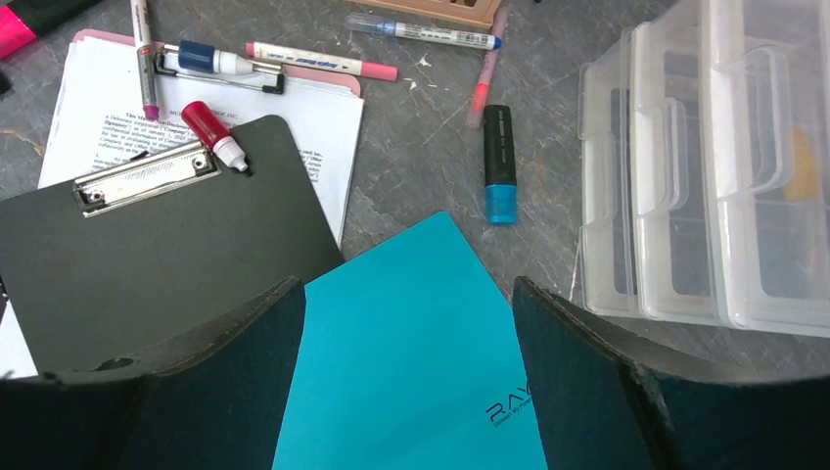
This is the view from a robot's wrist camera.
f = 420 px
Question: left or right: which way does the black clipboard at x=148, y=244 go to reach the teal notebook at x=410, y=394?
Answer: right

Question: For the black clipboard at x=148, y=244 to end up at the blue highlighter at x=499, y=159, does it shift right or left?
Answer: right

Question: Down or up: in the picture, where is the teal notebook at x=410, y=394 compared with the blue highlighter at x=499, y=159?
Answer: down

